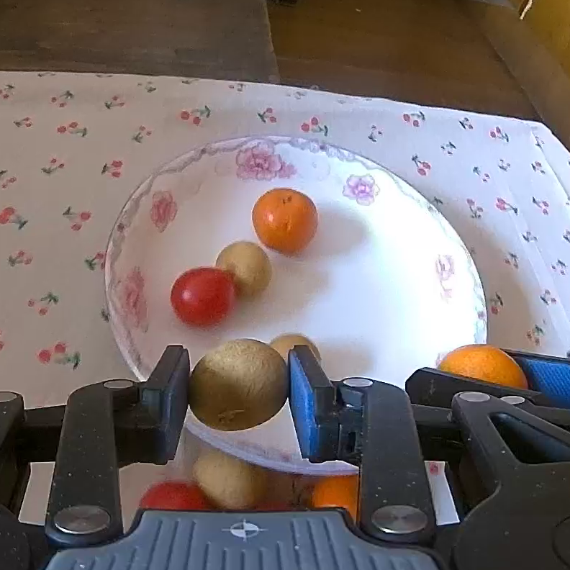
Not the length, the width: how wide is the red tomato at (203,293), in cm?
about 2.8 cm
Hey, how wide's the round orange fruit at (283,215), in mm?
about 33 mm
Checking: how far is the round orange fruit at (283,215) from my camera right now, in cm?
about 26.5 cm
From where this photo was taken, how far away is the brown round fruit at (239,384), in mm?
about 142 mm
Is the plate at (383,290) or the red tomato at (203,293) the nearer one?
the red tomato
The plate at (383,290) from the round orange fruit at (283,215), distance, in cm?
about 6.7 cm
